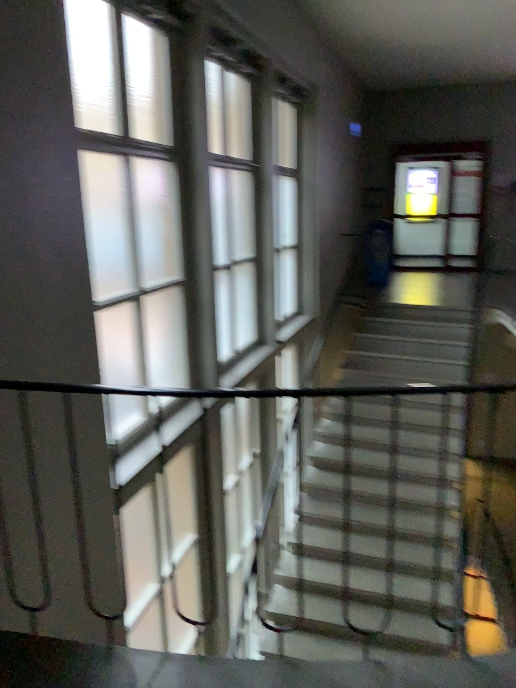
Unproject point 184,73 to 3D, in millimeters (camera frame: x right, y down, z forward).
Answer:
(-498, -1831, 3880)

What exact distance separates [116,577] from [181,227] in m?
2.36

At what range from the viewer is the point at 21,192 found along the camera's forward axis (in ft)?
7.15

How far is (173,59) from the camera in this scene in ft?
12.5

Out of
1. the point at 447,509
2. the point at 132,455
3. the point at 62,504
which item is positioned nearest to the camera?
the point at 447,509

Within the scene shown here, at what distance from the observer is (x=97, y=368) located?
290cm

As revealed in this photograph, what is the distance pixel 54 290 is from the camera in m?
2.41

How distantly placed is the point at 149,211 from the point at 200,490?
2143 millimetres

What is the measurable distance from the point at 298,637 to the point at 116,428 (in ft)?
6.00

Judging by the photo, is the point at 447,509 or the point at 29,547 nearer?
the point at 447,509

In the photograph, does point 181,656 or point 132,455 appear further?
point 132,455

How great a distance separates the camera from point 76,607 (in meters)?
2.69

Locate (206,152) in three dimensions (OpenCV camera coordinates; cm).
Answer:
(-36, -134, 399)

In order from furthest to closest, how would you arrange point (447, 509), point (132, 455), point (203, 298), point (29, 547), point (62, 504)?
1. point (203, 298)
2. point (132, 455)
3. point (62, 504)
4. point (29, 547)
5. point (447, 509)

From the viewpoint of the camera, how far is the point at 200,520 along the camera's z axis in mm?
4513

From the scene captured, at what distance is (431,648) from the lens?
187cm

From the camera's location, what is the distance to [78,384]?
6.61 ft

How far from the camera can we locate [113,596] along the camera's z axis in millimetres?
3003

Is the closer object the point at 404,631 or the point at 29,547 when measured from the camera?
the point at 404,631

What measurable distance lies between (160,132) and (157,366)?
1.66 meters

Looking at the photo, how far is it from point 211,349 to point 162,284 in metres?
0.60

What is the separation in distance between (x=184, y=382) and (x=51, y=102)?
249cm

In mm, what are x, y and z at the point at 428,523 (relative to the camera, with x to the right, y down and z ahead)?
(531, 558, 1807)
